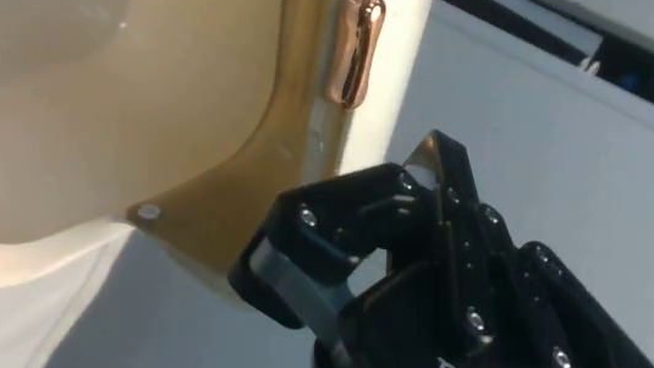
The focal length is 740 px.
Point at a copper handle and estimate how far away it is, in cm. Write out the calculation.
Position in the image: (362, 15)
Endpoints: (337, 44), (373, 53)
Apparent size = √((373 − 337)² + (53 − 44)²) = 37 px
Physical size ≈ 1.4 cm
Distance = focal length × physical size ÷ apparent size = 740 × 1.4 ÷ 37 = 28.0 cm
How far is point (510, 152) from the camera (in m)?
1.165
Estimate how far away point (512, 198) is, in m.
1.172
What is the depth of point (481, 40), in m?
1.142
